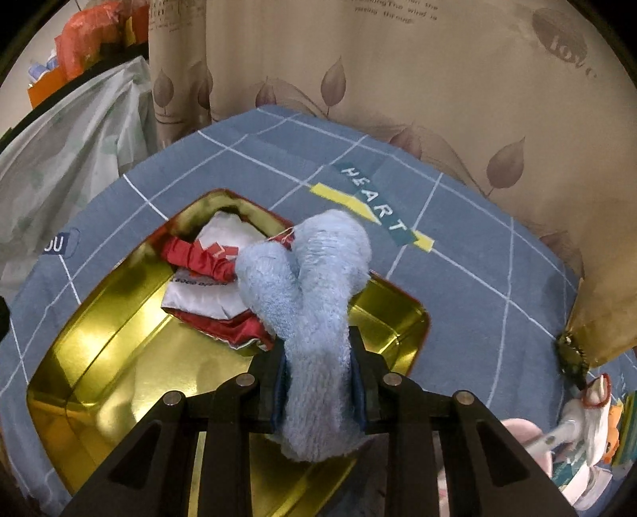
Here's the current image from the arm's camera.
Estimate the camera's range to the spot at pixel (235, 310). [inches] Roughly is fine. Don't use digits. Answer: five inches
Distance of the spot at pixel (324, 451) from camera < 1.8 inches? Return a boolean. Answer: false
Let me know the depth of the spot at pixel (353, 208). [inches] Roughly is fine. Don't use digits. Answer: nine inches
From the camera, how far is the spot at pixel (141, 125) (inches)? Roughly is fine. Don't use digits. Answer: seventeen inches
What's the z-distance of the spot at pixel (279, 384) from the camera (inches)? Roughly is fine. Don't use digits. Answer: three inches
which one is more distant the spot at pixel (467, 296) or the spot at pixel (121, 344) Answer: the spot at pixel (467, 296)
